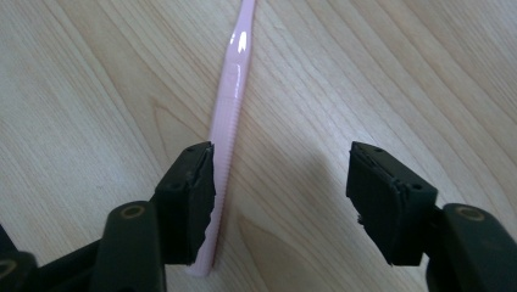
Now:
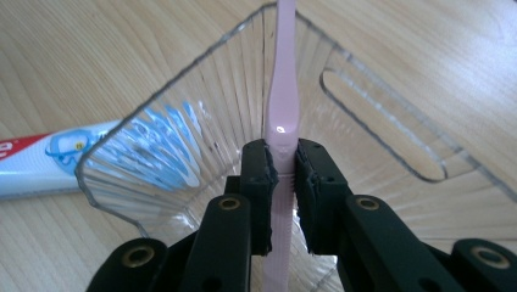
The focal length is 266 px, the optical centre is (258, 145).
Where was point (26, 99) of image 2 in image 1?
out of view
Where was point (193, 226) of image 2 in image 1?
out of view
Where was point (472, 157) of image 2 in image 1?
out of view
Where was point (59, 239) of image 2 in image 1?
out of view
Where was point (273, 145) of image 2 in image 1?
moved
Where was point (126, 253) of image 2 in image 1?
on the gripper
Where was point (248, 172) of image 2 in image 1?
on the gripper
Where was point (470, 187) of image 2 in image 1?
out of view
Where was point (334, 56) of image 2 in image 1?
out of view
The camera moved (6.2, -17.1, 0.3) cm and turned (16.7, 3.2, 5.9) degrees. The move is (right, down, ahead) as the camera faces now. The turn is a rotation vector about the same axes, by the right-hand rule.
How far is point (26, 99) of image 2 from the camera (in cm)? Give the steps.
Match in image 1: out of view, so can't triangulate
Depth ≈ 21.1 cm
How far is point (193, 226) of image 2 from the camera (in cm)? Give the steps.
Match in image 1: out of view, so can't triangulate
Depth ≈ 17.8 cm
